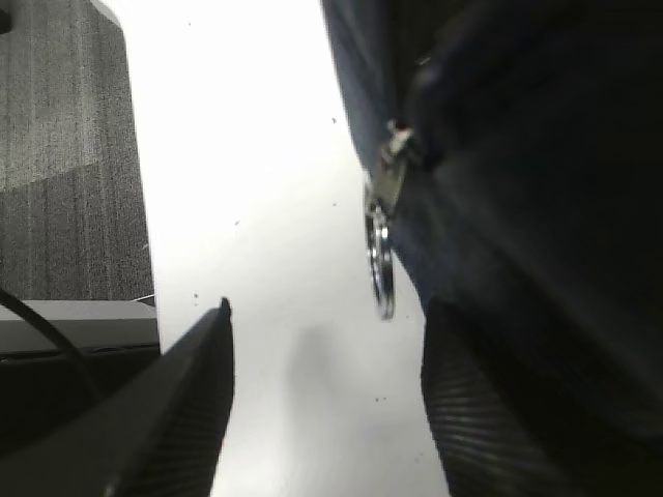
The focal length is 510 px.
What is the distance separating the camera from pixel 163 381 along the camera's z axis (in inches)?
3.27

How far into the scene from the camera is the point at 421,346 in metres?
0.164

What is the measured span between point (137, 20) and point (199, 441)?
21.7cm

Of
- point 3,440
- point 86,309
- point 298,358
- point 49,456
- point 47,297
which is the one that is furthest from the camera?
point 47,297

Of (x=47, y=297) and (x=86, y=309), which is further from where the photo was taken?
(x=47, y=297)

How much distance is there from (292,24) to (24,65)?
1.434 meters

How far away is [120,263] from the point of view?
1.073 m

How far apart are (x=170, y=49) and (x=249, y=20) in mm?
38

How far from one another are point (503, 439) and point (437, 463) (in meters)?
0.087

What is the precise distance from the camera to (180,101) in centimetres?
22.0

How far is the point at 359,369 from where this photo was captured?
0.540 ft

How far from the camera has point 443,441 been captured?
0.344 ft

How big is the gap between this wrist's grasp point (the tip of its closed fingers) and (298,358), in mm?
52

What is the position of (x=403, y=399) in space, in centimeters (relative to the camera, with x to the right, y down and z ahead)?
(2.2, 5.3, 15.9)

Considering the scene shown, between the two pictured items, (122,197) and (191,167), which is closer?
(191,167)

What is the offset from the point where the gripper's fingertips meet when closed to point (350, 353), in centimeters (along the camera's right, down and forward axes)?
(0.7, 1.5, 4.6)

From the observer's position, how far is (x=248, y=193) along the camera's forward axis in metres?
0.197

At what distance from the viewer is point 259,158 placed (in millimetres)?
203

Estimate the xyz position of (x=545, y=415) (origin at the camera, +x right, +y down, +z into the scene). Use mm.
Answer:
(31, 27, 74)

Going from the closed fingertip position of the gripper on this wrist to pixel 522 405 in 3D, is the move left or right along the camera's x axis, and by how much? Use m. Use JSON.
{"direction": "right", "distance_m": 0.029}

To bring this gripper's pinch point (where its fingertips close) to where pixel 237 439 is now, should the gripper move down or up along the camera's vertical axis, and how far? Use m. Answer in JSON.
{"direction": "down", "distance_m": 0.041}

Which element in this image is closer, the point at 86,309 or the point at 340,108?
the point at 340,108

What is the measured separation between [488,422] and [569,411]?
0.039 feet

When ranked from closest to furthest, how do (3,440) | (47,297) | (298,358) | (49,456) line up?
(49,456) → (298,358) → (3,440) → (47,297)

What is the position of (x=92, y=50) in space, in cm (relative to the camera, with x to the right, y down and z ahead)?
(-62.6, -46.6, 133.0)

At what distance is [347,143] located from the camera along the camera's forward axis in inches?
7.85

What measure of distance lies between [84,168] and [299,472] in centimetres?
119.9
